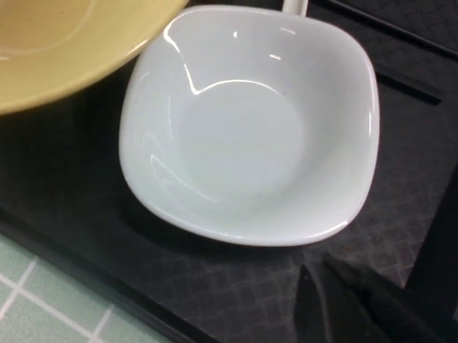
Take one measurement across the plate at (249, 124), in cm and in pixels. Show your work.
Actual span ≈ 12.8 cm
Edge pixels: (120, 123), (379, 123)
Span in pixels = 379 - 120 = 259 px
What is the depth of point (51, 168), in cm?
24.4
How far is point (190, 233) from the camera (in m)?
0.230
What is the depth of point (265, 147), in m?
0.238
